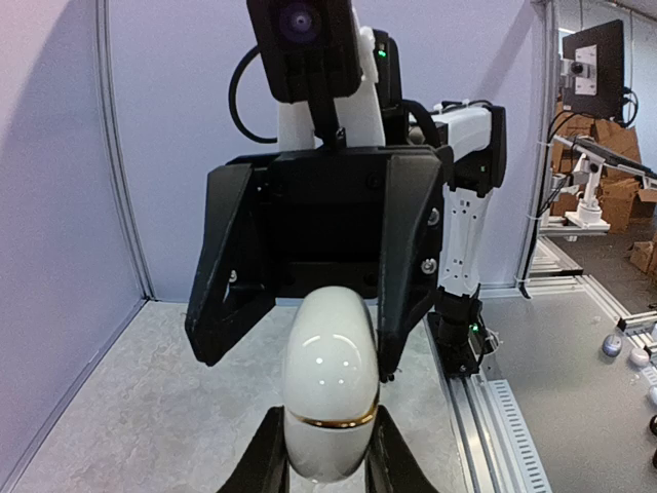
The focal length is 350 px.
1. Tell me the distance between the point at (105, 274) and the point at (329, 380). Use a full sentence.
Going straight from the point at (105, 274) to the point at (329, 380) covers 0.849 m.
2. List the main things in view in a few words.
Robot arms, black grippers, glossy white object, pale tabletop, cardboard boxes, monitor
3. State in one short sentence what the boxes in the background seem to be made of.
They seem to be made of brown cardboard.
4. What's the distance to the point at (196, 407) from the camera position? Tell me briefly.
The point at (196, 407) is at a depth of 0.537 m.
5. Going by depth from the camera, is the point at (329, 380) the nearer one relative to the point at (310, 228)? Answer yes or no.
yes
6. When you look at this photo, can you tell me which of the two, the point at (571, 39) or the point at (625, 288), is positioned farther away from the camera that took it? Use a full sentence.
Comparing how far the point at (571, 39) and the point at (625, 288) are from the camera, the farther is the point at (625, 288).
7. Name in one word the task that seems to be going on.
Handover
